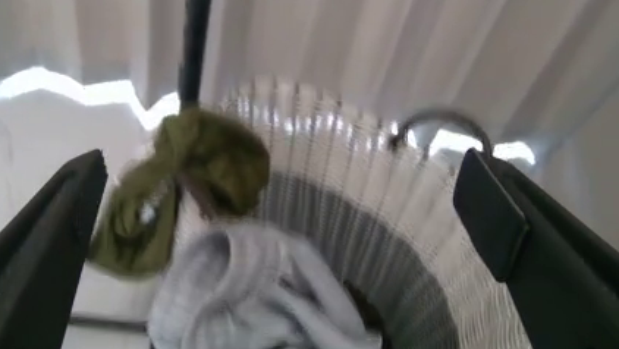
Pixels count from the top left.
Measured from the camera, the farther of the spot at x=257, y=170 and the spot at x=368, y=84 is the spot at x=368, y=84.
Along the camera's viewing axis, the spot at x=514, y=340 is 19 inches out.
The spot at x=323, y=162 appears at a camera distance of 29 inches.
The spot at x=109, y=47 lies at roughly 47 inches from the camera.
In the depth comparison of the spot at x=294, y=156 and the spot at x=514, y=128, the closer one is the spot at x=294, y=156.
